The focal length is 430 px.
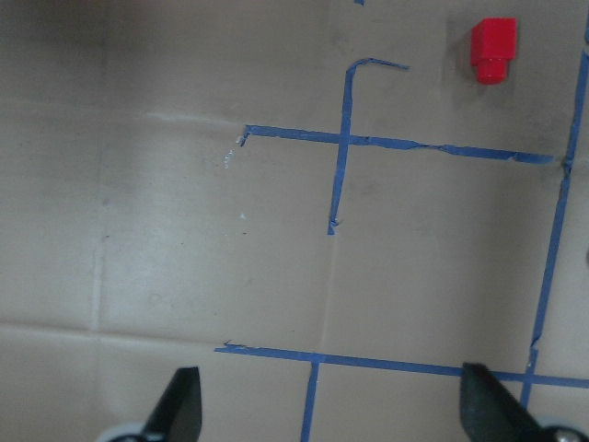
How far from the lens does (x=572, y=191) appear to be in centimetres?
45.2

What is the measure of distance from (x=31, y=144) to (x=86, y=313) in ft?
0.627

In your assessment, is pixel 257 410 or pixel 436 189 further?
pixel 257 410

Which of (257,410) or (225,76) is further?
(257,410)

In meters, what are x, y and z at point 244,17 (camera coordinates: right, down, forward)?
(-0.053, -0.206, 0.434)

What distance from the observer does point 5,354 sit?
0.480 meters

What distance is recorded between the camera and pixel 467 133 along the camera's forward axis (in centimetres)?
44.7

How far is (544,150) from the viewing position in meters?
0.448

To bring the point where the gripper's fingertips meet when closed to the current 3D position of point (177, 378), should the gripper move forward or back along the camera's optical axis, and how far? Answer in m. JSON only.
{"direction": "back", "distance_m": 0.024}

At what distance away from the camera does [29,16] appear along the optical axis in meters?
0.435

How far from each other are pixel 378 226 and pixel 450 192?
8.3cm

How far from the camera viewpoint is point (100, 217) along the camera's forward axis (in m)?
0.460

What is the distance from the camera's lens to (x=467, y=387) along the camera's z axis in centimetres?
13.9

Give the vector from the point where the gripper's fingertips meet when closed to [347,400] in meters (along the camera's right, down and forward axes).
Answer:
(0.046, 0.145, 0.324)

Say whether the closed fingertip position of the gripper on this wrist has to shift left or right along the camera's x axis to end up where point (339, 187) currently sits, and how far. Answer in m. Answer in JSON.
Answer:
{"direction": "right", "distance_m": 0.034}

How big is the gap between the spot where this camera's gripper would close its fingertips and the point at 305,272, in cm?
30.6

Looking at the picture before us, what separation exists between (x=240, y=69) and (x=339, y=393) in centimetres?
36.8

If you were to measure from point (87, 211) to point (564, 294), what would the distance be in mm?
525

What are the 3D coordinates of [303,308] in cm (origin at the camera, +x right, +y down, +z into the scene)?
(0.7, 9.6, 47.1)

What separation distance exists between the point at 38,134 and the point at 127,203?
0.116 metres

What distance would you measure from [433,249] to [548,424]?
247 millimetres

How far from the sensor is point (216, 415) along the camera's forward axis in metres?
0.487

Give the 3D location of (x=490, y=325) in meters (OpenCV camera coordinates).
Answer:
(0.215, 0.115, 0.472)

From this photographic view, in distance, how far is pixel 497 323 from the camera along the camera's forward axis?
0.472 metres

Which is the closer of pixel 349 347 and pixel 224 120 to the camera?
pixel 224 120
